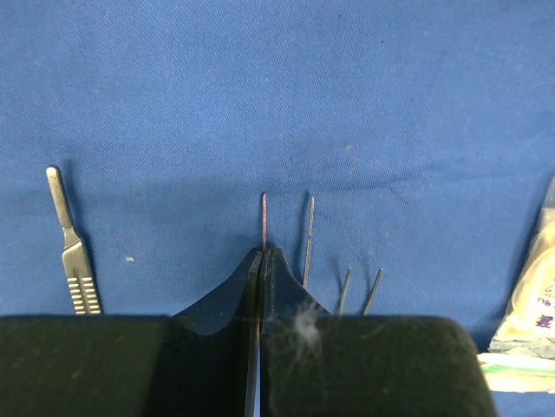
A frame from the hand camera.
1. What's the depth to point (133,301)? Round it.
14 cm
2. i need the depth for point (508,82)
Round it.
13 cm
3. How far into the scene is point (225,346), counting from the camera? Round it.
4 cm
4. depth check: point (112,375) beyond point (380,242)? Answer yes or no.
no
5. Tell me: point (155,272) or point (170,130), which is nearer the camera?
point (170,130)
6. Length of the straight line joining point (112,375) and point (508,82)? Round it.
16 cm
